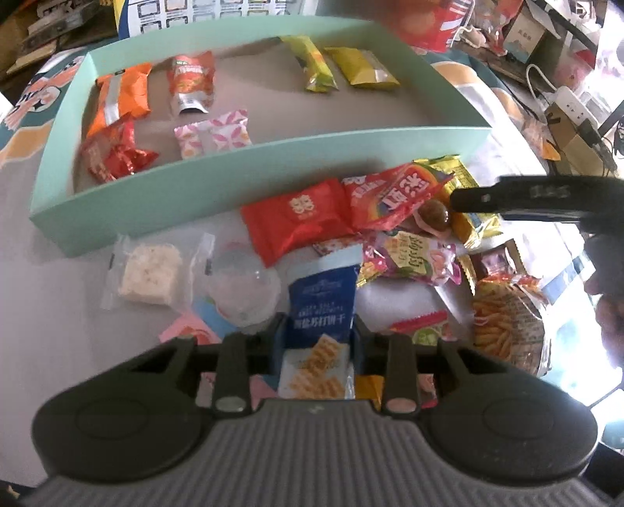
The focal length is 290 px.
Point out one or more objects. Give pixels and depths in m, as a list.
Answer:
- blue cracker packet [322, 308]: 0.125 m

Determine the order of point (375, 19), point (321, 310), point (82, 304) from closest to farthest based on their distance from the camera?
point (321, 310)
point (82, 304)
point (375, 19)

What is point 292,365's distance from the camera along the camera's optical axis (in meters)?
0.12

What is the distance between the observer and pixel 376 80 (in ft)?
0.94

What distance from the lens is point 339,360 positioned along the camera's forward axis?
0.369ft

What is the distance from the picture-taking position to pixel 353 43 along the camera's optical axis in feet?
1.09

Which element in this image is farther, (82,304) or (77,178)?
(77,178)

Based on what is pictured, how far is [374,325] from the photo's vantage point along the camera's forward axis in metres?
0.18

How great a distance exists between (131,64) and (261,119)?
0.636 ft

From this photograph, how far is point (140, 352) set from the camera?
143 millimetres

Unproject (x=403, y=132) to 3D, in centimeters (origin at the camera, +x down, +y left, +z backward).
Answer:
(-8.5, -6.4, -19.1)

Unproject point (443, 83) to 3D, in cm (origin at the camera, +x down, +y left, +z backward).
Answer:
(-18.4, -14.2, -26.0)

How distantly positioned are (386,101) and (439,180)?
0.540 ft

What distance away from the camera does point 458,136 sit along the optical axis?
0.722 feet

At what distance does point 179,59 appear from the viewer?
0.25 metres

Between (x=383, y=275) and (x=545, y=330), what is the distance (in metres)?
0.12

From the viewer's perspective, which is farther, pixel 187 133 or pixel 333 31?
pixel 333 31

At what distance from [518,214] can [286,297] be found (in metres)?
0.16
